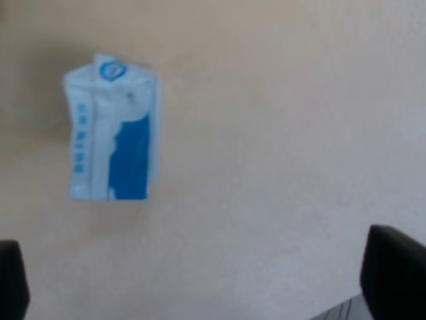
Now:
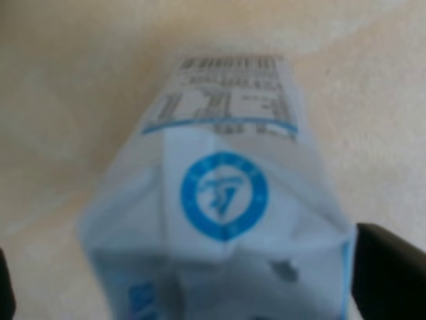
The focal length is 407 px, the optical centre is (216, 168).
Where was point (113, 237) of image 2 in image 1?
[75, 81]
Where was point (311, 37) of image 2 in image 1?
[161, 55]
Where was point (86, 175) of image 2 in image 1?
[32, 131]
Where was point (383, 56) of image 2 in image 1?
[195, 67]
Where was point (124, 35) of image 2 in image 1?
[63, 48]
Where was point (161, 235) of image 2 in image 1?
[91, 81]
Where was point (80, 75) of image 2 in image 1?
[35, 69]
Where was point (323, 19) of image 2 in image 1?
[166, 47]
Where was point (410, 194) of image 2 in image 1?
[218, 142]
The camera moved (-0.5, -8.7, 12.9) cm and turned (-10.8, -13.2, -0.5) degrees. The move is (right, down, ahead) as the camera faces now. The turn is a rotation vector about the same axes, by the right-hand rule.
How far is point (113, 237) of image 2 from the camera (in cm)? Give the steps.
Same point in image 1: (75, 81)
Lens distortion: small
With the camera's turn undone = (75, 81) rotated by (10.8, 13.2, 0.5) degrees = (170, 2)
Shift in y = 2 - 237 = -235 px
Pixels from centre = 2 - 168 = -166 px
Depth = (focal length · move down - pixels from centre · move ahead) / shift = (407 · (-8.7) - (-166) · 12.9) / (-235) = (-3540.9 - (-2141.4)) / (-235) = -1399.5 / (-235) = 6.0 cm
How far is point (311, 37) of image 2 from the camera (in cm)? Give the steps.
Same point in image 1: (161, 55)
Lens distortion: small
With the camera's turn undone = (161, 55) rotated by (10.8, 13.2, 0.5) degrees = (256, -33)
Shift in y = -33 - 37 = -70 px
Pixels from centre = -33 - 168 = -201 px
Depth = (focal length · move down - pixels from centre · move ahead) / shift = (407 · (-8.7) - (-201) · 12.9) / (-70) = (-3540.9 - (-2592.9)) / (-70) = -948 / (-70) = 13.5 cm
